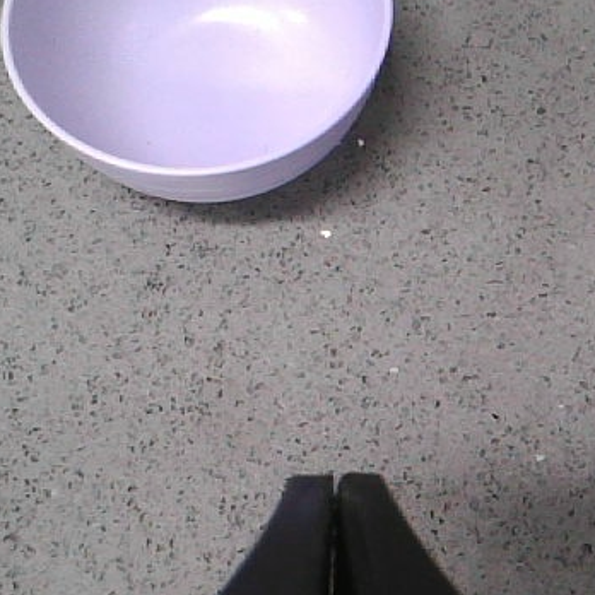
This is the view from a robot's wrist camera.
is the bowl at <197, 60> more right than the gripper fingers

No

How far forward along the tool axis does the bowl at <197, 60> sit relative to the gripper's fingertips? Report lengths in mm. No need to be exact. Tell me briefly.

Around 257 millimeters to go.

